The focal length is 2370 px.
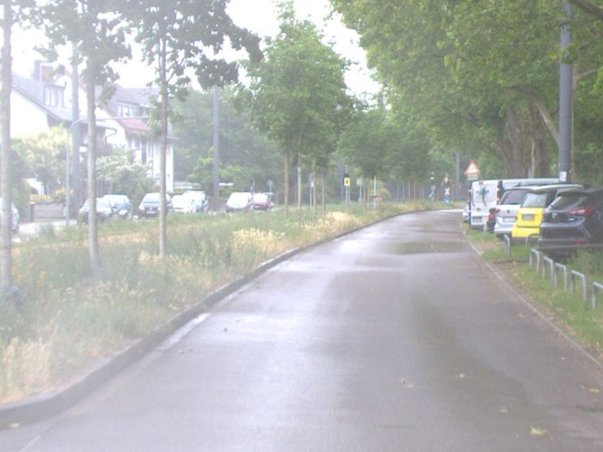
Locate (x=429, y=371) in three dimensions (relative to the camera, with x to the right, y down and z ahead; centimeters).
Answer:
(114, 130, 2116)

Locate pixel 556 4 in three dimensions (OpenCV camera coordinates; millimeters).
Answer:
(5190, -4490, 48029)

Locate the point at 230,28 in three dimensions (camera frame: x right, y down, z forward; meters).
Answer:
(-1.07, -2.95, 35.64)

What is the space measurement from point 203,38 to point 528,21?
23842 millimetres

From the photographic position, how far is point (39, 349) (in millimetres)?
17060

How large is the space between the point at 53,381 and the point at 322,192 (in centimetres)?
5756

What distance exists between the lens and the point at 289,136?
67.4 metres

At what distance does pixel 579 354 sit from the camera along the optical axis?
23.2 meters

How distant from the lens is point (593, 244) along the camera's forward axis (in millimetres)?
42078

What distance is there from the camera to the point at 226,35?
35.3m

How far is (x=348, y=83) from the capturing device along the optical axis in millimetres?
68273

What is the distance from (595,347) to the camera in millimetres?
24779

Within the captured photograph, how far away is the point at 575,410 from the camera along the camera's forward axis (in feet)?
58.7

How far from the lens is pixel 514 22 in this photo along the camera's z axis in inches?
2229
